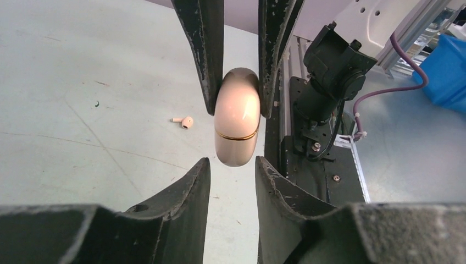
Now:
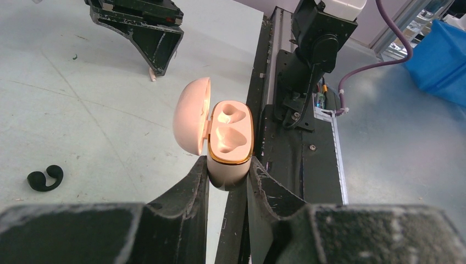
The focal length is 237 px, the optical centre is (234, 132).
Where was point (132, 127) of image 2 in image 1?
[158, 173]
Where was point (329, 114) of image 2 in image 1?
[348, 139]
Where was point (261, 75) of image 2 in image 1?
[276, 104]
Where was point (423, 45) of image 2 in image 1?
[432, 60]
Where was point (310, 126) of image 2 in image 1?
[331, 155]
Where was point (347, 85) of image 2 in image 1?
[361, 107]
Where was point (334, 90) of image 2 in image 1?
[349, 113]
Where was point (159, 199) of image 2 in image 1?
on the gripper
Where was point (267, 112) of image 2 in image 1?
[287, 144]
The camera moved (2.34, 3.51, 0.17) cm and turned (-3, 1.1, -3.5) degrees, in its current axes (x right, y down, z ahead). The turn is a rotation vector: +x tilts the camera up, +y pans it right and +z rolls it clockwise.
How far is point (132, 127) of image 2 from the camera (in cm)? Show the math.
In image 1: (158, 173)
Lens distortion: small
Corrected for the turn = (158, 173) rotated by (3, -1.1, 3.5) degrees = (152, 156)
Parallax in y = 156 - 127 = 29 px
Pixels from centre = 156 - 132 = 24 px
Depth = (focal length * move down - pixels from centre * move ahead) / parallax = (237 * 3.51 - 24 * 0.17) / 29 = (831.87 - 4.08) / 29 = 827.79 / 29 = 28.5 cm
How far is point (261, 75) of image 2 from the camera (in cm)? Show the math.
In image 1: (276, 104)
Lens distortion: small
Corrected for the turn = (276, 104) rotated by (3, -1.1, 3.5) degrees = (274, 94)
Parallax in y = 94 - 75 = 19 px
Pixels from centre = 94 - 132 = -38 px
Depth = (focal length * move down - pixels from centre * move ahead) / parallax = (237 * 3.51 - (-38) * 0.17) / 19 = (831.87 - (-6.46)) / 19 = 838.33 / 19 = 44.1 cm
